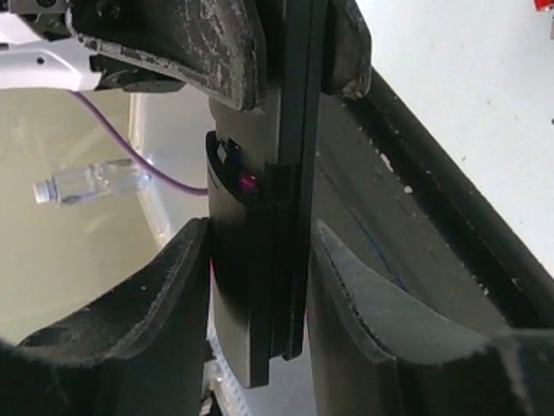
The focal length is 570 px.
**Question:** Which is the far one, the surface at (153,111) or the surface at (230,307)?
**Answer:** surface at (153,111)

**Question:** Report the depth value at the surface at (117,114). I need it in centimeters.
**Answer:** 101.3

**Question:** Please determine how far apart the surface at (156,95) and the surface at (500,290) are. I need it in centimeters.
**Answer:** 62.9

